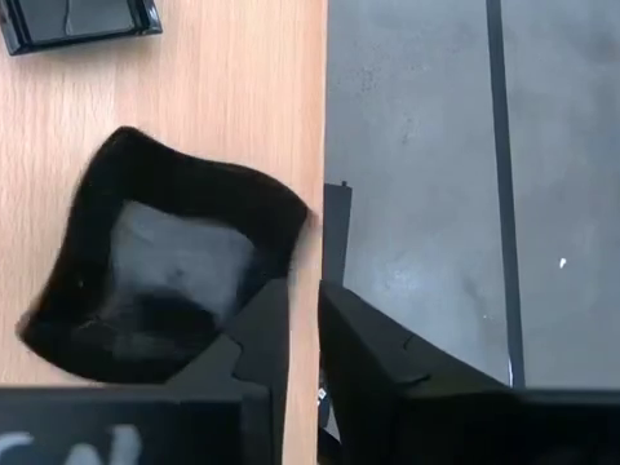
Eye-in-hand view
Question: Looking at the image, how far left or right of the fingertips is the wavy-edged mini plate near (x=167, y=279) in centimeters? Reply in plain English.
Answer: 5.5 centimeters to the left or so.

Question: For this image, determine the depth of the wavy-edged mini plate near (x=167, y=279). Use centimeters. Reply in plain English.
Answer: The depth is 21.1 centimeters.

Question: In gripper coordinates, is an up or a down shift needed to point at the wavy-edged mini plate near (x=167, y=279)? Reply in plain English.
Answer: You'd move down.

